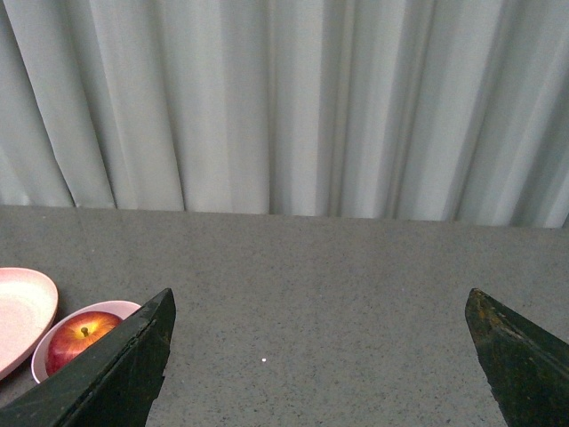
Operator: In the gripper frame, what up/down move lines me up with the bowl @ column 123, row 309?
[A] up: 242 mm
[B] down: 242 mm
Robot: B
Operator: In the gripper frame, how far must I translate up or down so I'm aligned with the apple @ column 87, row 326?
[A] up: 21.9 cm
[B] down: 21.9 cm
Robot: B
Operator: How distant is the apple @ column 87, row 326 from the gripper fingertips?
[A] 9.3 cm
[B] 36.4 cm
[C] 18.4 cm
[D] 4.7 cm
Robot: B
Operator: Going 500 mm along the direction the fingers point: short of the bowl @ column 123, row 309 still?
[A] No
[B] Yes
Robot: A
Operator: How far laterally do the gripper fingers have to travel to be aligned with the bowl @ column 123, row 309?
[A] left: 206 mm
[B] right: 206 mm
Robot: A
